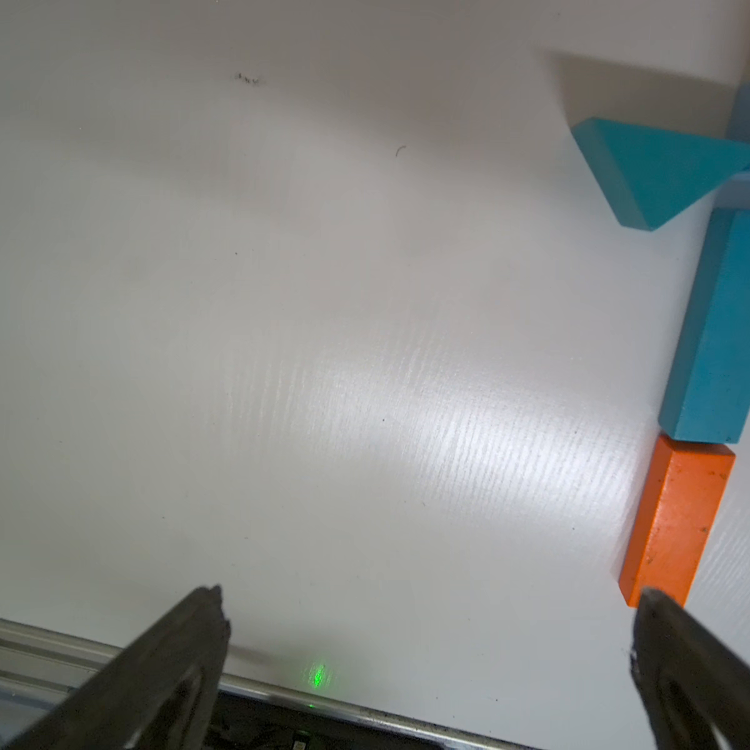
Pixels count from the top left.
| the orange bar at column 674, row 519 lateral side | right |
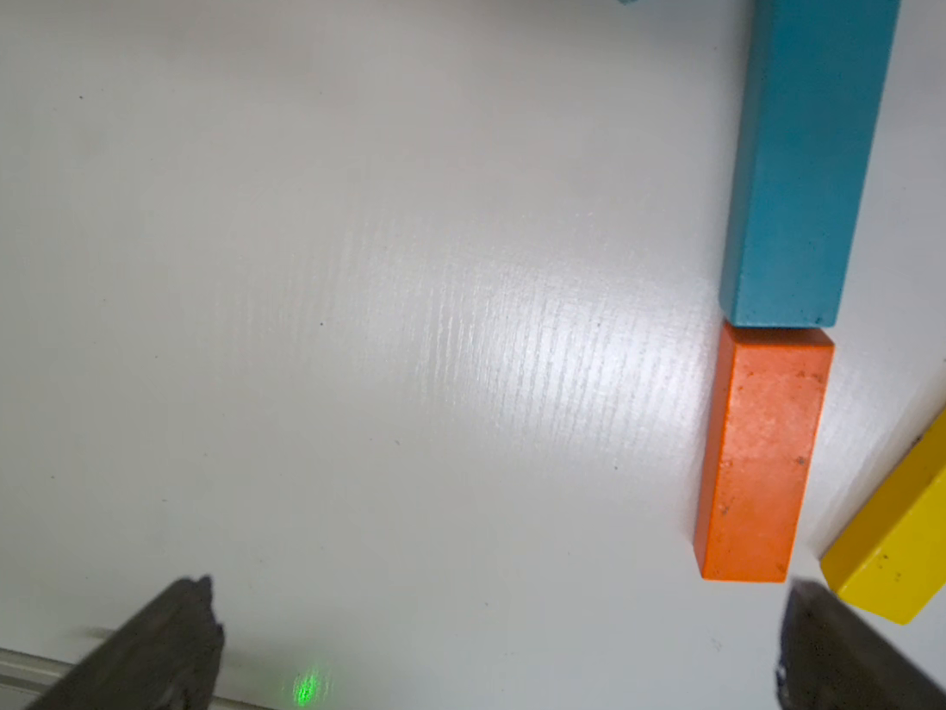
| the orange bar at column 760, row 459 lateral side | right |
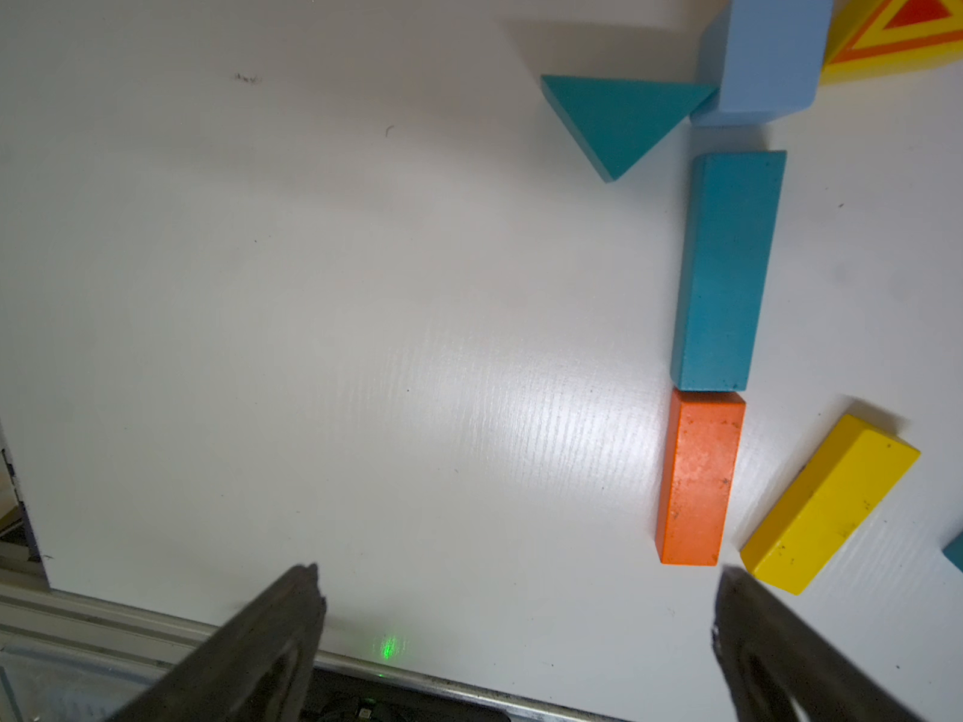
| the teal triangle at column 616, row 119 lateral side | right |
